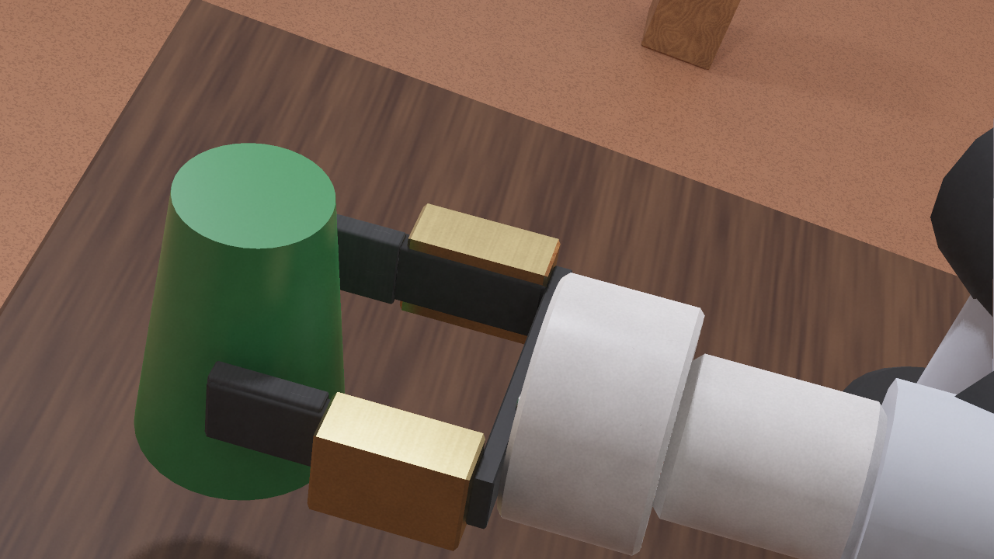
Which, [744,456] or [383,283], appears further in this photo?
[383,283]

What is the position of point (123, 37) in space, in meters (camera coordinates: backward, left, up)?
(-1.921, 0.367, 0.237)

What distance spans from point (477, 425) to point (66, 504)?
6.46 inches

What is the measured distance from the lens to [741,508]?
54.3 cm

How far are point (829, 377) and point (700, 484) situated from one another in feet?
0.982

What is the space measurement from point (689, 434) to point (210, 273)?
0.140 m

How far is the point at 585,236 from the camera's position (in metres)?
0.852

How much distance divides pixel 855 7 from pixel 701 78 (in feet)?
1.138

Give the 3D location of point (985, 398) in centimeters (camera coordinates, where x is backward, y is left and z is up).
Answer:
(-54.9, -13.7, -3.3)

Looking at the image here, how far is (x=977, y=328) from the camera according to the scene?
70.6 centimetres

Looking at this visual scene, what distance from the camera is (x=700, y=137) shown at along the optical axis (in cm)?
210.6

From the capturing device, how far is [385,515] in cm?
54.0

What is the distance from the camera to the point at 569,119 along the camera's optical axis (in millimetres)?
2054

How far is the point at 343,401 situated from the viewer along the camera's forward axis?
538 mm

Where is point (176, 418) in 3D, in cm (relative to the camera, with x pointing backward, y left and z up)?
(-57.5, 9.4, -4.1)

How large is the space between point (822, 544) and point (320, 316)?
0.156 meters

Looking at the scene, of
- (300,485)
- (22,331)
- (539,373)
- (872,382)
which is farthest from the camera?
(872,382)

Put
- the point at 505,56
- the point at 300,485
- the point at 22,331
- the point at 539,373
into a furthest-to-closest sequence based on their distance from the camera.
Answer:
the point at 505,56
the point at 22,331
the point at 300,485
the point at 539,373

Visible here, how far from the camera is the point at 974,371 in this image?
2.323 feet

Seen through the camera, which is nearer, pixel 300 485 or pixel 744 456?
pixel 744 456

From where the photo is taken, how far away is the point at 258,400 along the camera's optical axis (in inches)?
21.29

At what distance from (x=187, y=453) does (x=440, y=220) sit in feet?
0.341
